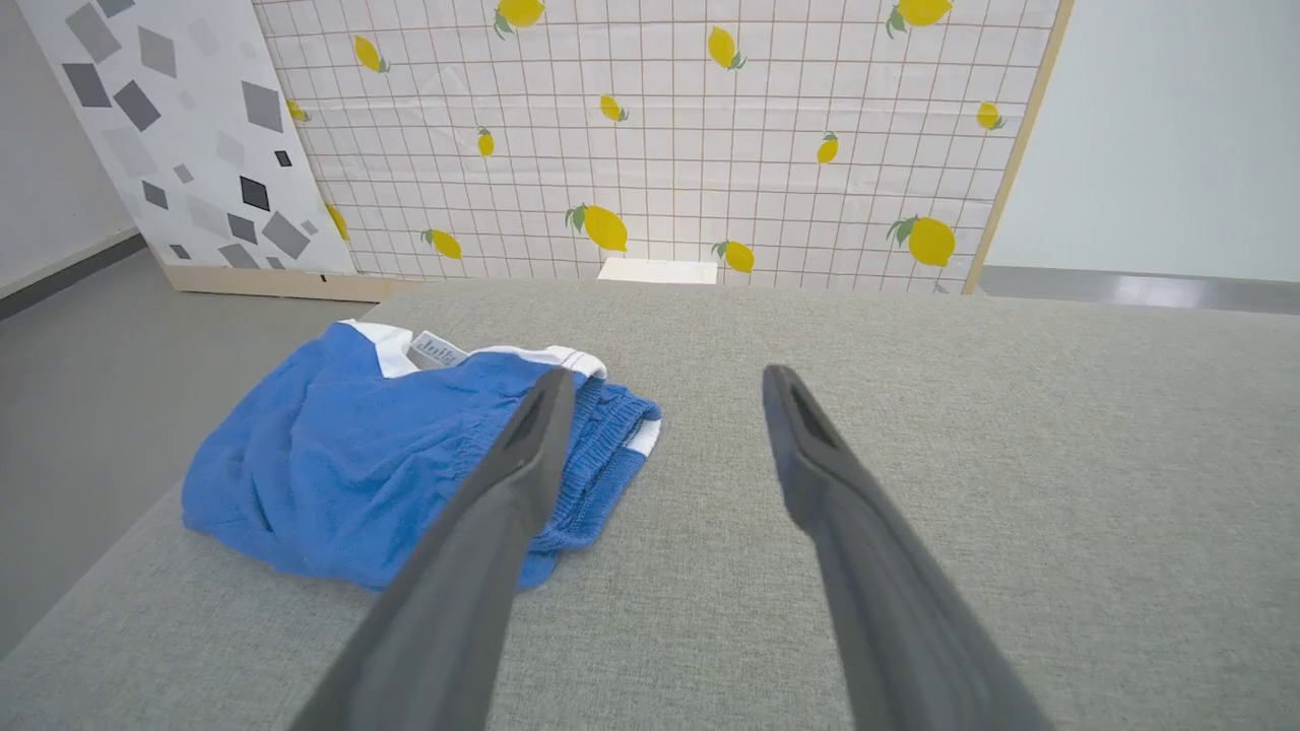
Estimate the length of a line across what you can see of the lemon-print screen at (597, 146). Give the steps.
Real size ≈ 126.7 cm
Endpoints: (304, 146), (1024, 146)
Size in the image = 1024 - 304 = 720 px
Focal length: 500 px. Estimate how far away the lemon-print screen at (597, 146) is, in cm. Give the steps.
Depth = focal length * real size / size in the image = 500 * 126.7 / 720 = 88.0 cm
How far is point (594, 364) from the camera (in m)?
0.264
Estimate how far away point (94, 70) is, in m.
0.904
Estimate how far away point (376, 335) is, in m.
0.354
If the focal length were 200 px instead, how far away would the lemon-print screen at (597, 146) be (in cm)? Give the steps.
Depth = focal length * real size / size in the image = 200 * 126.7 / 720 = 35.2 cm
